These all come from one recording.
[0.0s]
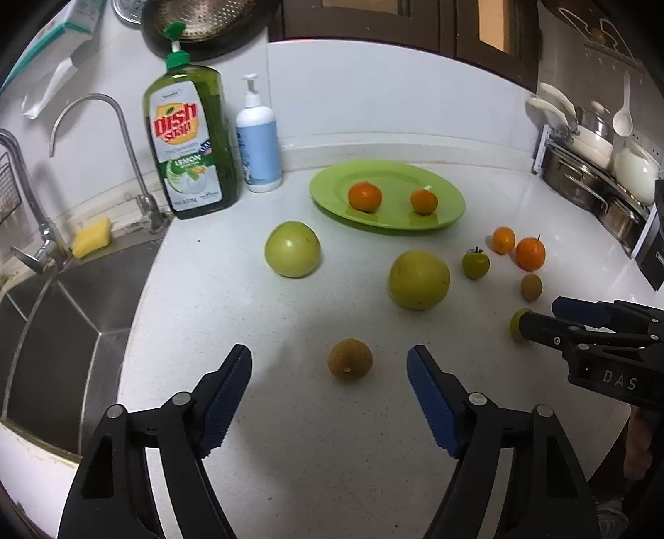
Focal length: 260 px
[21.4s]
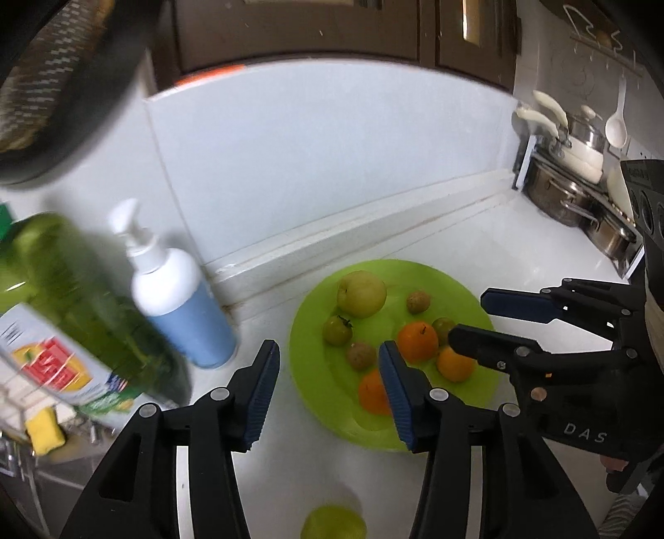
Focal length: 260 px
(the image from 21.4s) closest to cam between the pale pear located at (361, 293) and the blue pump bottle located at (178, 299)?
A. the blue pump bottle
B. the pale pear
A

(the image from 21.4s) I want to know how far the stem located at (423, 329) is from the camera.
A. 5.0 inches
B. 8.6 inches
B

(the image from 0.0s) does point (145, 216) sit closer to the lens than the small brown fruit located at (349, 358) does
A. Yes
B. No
B

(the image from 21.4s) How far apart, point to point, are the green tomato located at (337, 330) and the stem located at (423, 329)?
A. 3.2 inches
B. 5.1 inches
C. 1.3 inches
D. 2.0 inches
A

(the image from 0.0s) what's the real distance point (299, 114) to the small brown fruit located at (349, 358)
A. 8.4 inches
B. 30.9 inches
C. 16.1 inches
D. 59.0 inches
C

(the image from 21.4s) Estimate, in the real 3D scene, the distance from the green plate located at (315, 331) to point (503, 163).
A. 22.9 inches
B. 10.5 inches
A

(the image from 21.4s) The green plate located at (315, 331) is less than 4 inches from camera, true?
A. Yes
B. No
B

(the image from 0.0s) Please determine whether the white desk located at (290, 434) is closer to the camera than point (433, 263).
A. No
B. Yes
B

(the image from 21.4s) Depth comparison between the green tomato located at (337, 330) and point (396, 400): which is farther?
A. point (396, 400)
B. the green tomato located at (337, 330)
B

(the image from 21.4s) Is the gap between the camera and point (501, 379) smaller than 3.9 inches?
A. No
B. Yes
A

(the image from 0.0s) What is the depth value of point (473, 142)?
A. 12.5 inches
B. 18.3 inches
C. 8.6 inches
B

